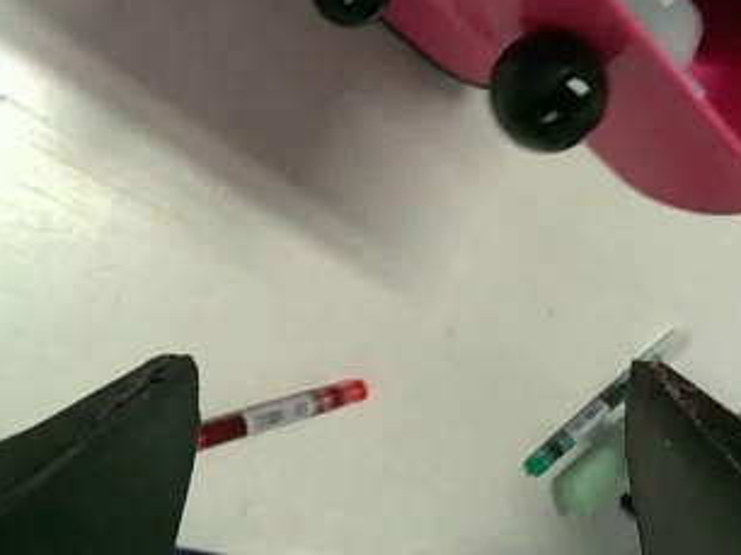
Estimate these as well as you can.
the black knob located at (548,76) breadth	2.9 cm
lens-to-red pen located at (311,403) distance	37.8 cm
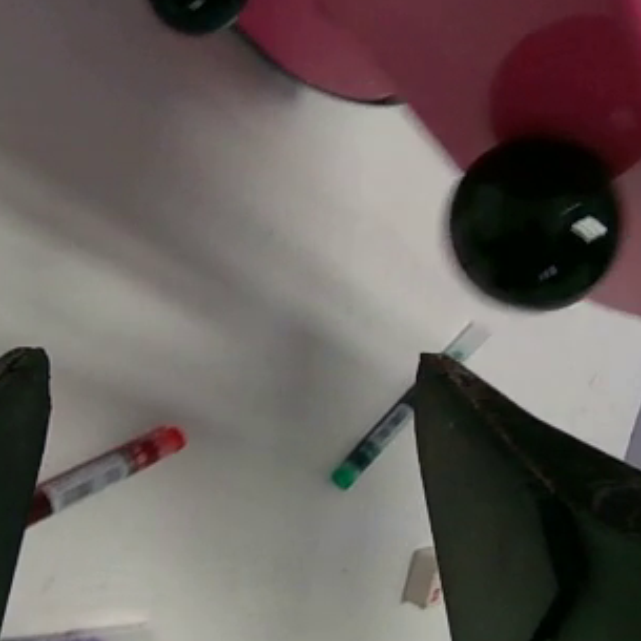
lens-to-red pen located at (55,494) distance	26.7 cm
